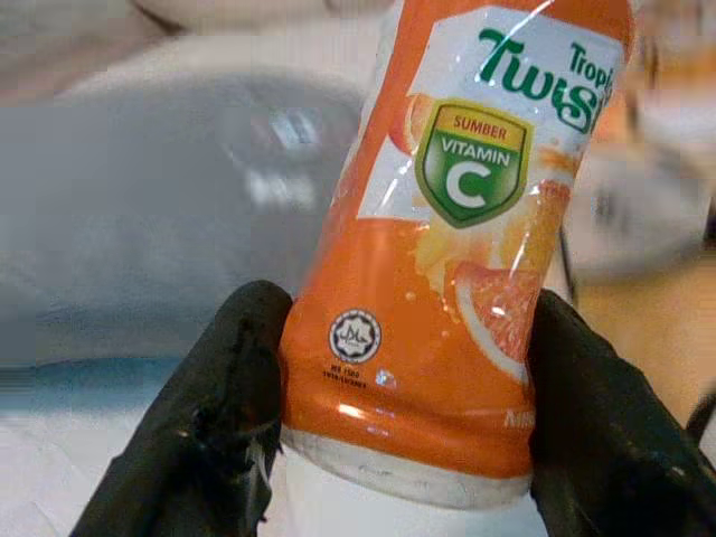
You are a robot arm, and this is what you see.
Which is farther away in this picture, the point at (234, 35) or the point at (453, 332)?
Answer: Measured from the camera, the farther of the point at (234, 35) and the point at (453, 332) is the point at (234, 35).
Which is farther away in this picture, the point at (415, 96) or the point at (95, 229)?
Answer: Measured from the camera, the farther of the point at (415, 96) and the point at (95, 229) is the point at (95, 229).
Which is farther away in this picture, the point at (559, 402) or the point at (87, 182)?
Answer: Measured from the camera, the farther of the point at (559, 402) and the point at (87, 182) is the point at (87, 182).
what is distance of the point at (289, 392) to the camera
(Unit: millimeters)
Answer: The point at (289, 392) sits 74 millimeters from the camera.
